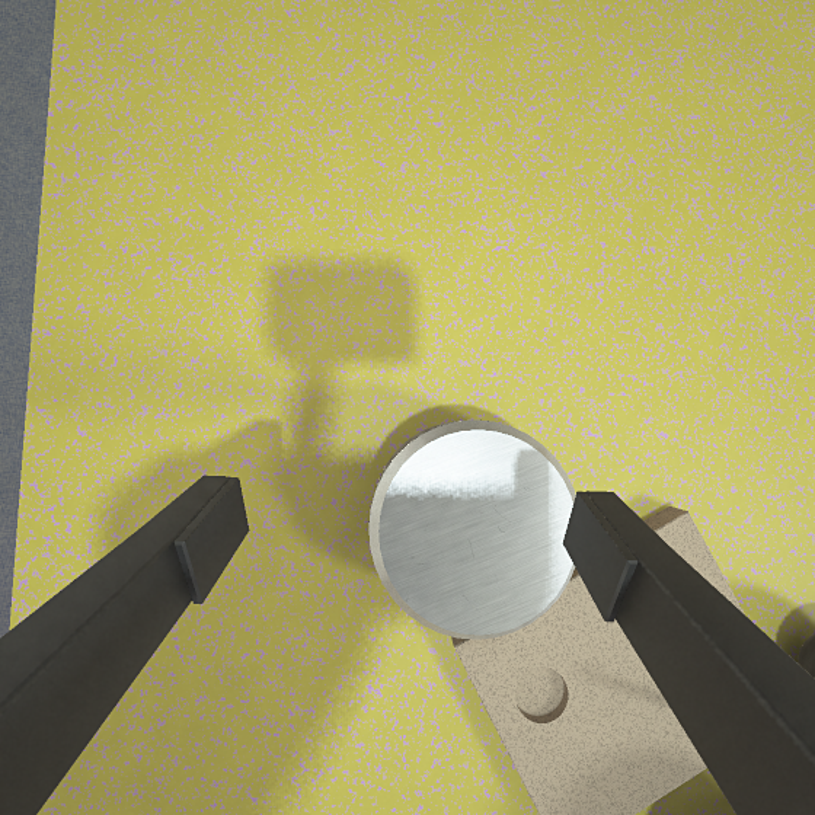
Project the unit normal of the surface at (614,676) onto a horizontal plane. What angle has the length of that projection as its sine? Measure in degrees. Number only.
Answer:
0
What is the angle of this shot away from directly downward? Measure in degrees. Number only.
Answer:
5
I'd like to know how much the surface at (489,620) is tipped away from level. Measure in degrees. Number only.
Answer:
0
